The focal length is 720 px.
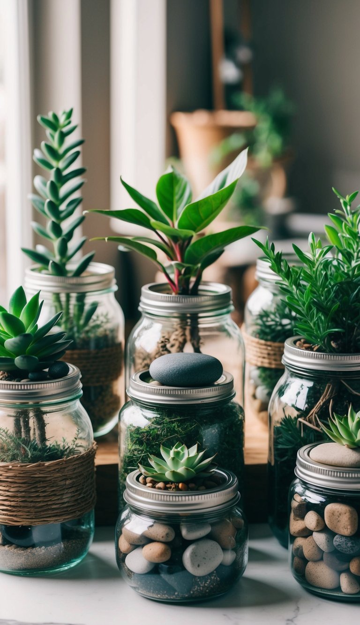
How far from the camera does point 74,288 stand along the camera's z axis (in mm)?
871

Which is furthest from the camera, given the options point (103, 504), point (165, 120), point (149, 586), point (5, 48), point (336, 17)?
point (336, 17)

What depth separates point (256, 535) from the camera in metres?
0.82

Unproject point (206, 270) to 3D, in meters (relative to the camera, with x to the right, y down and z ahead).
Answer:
(0.08, -0.12, 2.13)

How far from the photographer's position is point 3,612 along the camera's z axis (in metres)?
0.64

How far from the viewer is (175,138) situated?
2594 millimetres

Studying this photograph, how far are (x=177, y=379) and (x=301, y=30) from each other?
10.4 ft

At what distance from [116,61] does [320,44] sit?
6.11 feet

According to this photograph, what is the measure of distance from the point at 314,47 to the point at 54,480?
3243mm

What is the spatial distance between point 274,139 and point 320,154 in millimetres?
844

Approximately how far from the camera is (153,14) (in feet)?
7.29

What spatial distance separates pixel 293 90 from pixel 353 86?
287mm

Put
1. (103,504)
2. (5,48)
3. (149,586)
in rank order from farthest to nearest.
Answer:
(5,48), (103,504), (149,586)

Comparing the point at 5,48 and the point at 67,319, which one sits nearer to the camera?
the point at 67,319

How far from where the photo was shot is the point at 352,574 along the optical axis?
64cm

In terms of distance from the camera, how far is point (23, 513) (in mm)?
683

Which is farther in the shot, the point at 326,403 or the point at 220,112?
the point at 220,112

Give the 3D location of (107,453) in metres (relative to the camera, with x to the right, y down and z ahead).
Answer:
(-0.09, 0.17, 0.88)

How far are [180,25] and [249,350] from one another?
75.2 inches

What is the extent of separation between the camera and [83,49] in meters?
1.50

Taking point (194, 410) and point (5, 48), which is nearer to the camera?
point (194, 410)

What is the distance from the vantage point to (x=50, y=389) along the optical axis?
678mm

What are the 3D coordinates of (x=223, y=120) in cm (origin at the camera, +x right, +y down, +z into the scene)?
(15, -67, 250)
